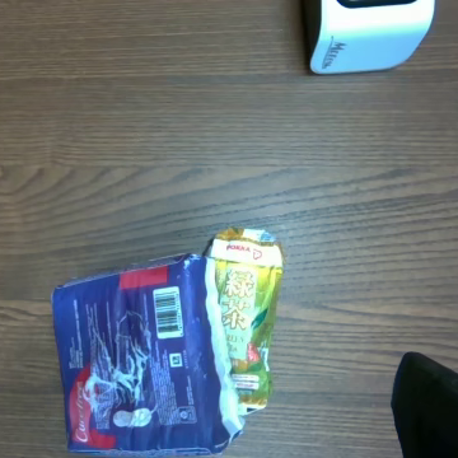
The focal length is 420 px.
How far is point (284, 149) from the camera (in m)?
0.376
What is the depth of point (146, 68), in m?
0.396
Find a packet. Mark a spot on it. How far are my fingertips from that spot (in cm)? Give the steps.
Where the fingertips would meet: pixel (164, 376), depth ≈ 9.5 cm
Packet: pixel (244, 248), depth ≈ 32.9 cm
Ahead = object depth − fingertip depth = 32.9 − 9.5 = 23.4 cm
Right of the fingertips ≈ 6.2 cm
Down from the fingertips ≈ -1.9 cm
Total distance = √(ahead² + right² + down²) = √(23.4² + 6.2² + (-1.9)²) = 24.3 cm
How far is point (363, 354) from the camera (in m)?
0.346
